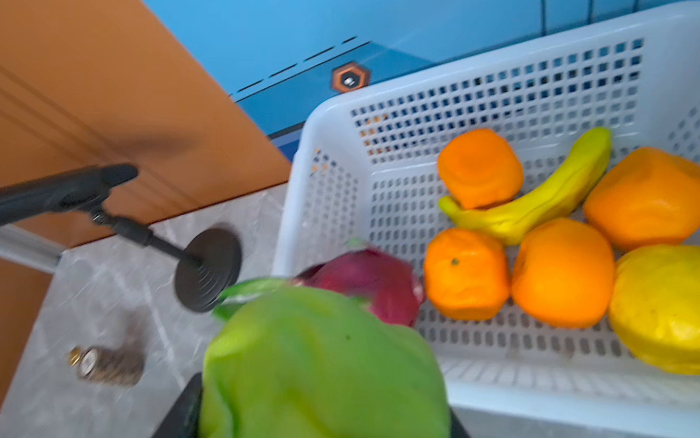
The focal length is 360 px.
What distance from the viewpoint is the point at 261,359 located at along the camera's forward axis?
0.073 m

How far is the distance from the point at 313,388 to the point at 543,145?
1.250 ft

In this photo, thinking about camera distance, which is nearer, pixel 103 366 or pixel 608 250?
pixel 608 250

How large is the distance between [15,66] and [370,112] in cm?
39.2

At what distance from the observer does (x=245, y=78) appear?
0.379 m

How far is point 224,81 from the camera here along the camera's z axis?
380mm

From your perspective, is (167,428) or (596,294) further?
(596,294)

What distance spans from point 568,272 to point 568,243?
2.0 centimetres

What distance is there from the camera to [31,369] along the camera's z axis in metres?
0.591

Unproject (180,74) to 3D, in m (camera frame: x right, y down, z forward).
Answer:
(-0.189, -0.151, 0.369)

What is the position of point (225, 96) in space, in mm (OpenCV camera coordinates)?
(-147, -135, 398)

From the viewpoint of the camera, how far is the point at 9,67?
34.4 cm

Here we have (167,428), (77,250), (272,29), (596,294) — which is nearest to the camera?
(167,428)

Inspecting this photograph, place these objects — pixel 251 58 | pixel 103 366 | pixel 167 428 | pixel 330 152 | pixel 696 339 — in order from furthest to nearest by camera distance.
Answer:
pixel 103 366 → pixel 330 152 → pixel 251 58 → pixel 696 339 → pixel 167 428

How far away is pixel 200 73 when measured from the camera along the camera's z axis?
0.369 m

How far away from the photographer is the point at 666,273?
24.6 centimetres

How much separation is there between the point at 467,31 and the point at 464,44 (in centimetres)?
1.3

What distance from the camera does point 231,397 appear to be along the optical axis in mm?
71

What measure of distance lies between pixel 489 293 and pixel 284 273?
0.561 feet

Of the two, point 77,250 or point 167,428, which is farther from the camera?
point 77,250

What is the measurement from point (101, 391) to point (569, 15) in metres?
0.709

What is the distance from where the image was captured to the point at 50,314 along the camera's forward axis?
0.634m

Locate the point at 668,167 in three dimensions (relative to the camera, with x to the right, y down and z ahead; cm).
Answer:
(21.4, -3.4, 26.7)
